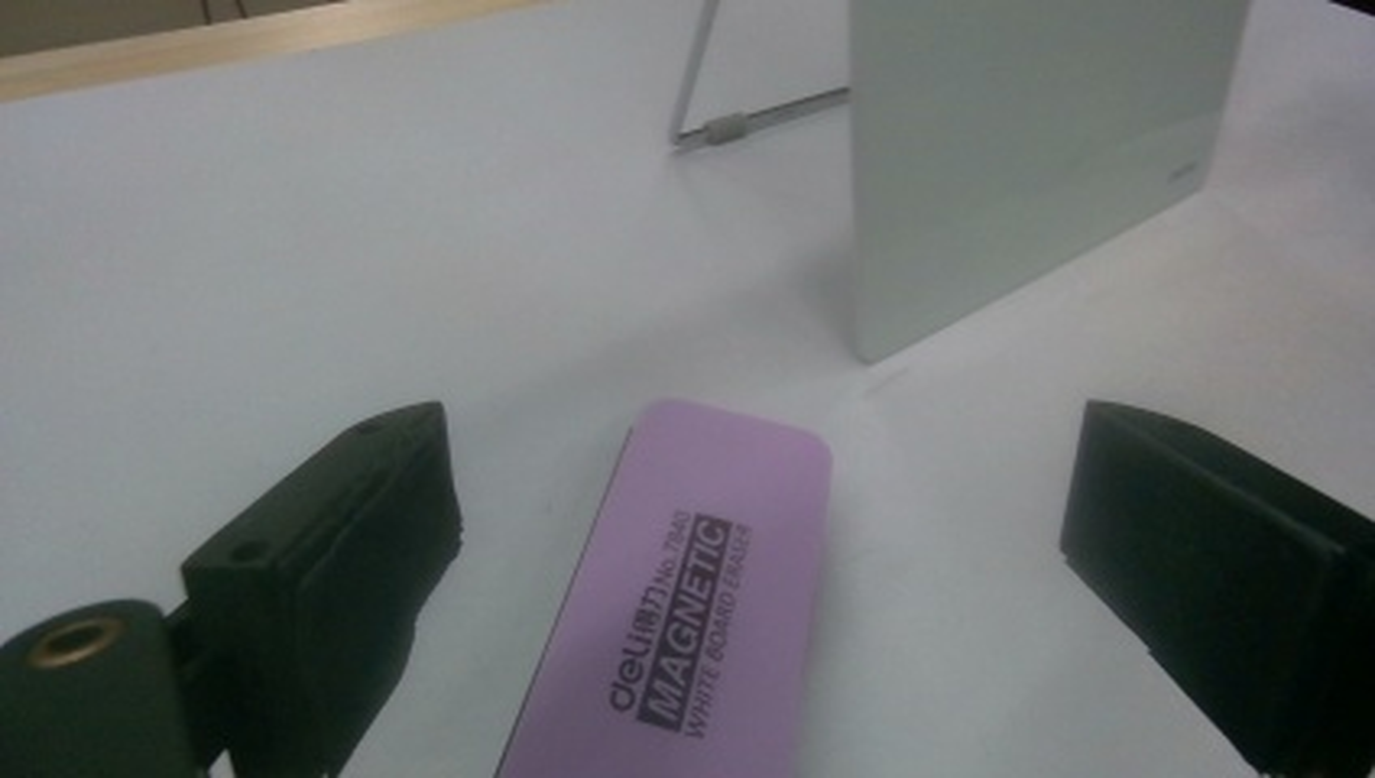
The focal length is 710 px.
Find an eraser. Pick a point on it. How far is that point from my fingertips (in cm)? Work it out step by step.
Where the fingertips would meet: pixel (747, 436), depth ≈ 11.4 cm
Eraser: pixel (666, 688), depth ≈ 13.7 cm
Ahead = object depth - fingertip depth = 13.7 - 11.4 = 2.3 cm
Right of the fingertips ≈ -1.4 cm
Down from the fingertips ≈ 5.1 cm
Distance = √(ahead² + right² + down²) = √(2.3² + (-1.4)² + 5.1²) = 5.8 cm
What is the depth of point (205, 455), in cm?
19.6
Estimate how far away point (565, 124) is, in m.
0.32
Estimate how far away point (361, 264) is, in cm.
25.1
